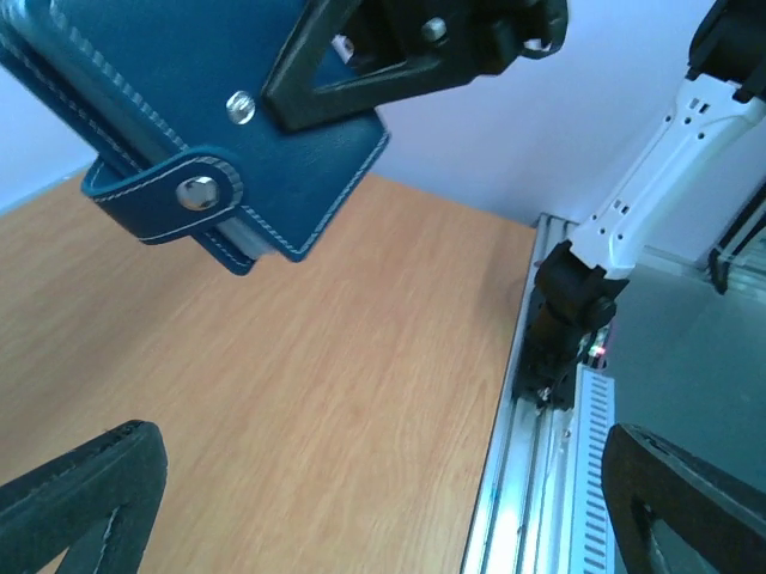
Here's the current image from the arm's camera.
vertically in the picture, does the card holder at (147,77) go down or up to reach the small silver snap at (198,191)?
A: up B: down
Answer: B
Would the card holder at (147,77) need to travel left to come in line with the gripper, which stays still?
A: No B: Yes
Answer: A
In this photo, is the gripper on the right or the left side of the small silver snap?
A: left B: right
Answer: B
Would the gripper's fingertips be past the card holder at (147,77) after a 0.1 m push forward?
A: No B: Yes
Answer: B
